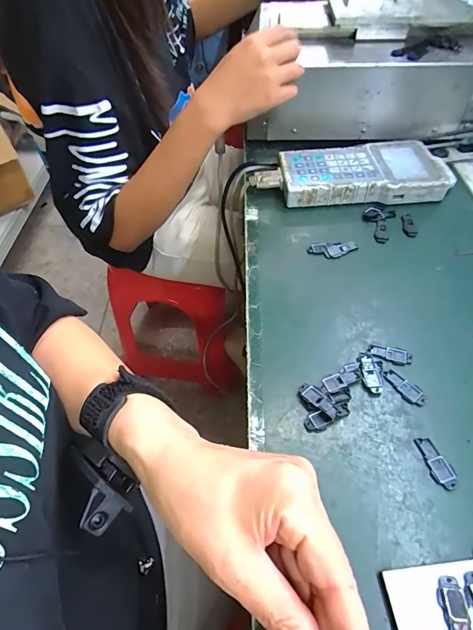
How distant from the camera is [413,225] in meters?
0.458

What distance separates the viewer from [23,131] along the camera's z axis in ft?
4.611

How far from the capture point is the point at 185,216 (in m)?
0.699

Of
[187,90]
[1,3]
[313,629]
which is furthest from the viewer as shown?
[187,90]

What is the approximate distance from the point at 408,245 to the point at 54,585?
0.444m

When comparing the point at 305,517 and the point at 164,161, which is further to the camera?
the point at 164,161

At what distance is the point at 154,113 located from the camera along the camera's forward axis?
0.590 meters

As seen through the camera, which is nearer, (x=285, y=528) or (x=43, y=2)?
(x=285, y=528)

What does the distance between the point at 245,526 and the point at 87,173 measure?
0.501m

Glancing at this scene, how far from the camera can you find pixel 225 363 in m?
1.025

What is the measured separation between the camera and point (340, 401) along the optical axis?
1.060 feet

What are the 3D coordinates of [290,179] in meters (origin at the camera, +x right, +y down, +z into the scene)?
(0.068, -0.171, 0.481)

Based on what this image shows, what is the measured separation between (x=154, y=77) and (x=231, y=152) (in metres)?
0.353

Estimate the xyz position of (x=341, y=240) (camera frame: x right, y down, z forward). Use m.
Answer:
(0.122, -0.087, 0.444)

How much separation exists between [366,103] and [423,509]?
1.637ft

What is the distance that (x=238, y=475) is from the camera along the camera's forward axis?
18.9cm

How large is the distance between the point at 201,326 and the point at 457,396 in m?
0.652

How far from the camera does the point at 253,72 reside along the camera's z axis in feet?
1.448

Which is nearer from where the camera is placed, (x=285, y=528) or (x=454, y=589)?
(x=285, y=528)

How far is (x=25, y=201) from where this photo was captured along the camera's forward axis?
4.135 feet

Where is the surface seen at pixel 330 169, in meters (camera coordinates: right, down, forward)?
(0.121, -0.187, 0.491)

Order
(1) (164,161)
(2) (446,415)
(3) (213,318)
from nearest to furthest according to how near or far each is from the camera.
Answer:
(2) (446,415) < (1) (164,161) < (3) (213,318)

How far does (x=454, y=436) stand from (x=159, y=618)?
27.9cm
